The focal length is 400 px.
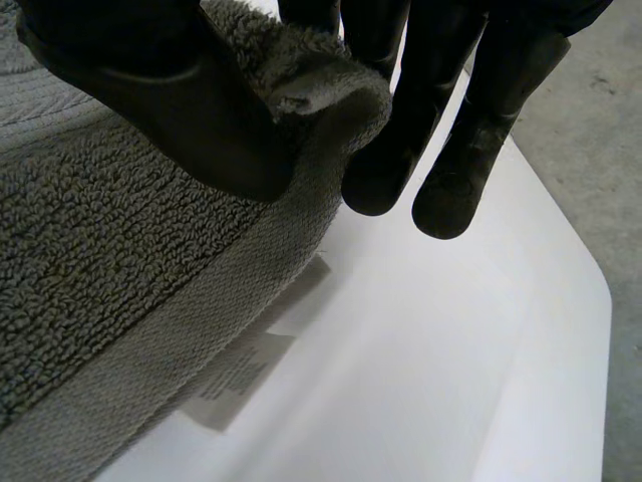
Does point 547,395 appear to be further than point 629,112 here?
No

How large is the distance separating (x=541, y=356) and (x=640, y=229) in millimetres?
276

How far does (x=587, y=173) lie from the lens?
1.582 ft

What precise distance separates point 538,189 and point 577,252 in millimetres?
91

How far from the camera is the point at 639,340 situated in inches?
21.11

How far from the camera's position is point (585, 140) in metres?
0.468

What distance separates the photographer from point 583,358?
1.239ft

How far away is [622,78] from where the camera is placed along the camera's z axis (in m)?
0.424

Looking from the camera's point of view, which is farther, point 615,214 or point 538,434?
point 615,214

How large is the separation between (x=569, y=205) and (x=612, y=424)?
377 millimetres

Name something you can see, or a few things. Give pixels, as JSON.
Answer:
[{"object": "towel", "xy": [90, 262]}, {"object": "white label", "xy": [256, 373]}]

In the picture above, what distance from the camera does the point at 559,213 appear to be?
0.501 metres

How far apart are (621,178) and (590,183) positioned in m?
0.031

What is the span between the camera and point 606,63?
0.426m

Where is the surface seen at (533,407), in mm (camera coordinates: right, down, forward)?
(163, 128, 296)

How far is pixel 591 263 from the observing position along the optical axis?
498 mm

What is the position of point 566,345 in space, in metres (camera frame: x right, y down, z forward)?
(0.232, 0.101, 0.365)
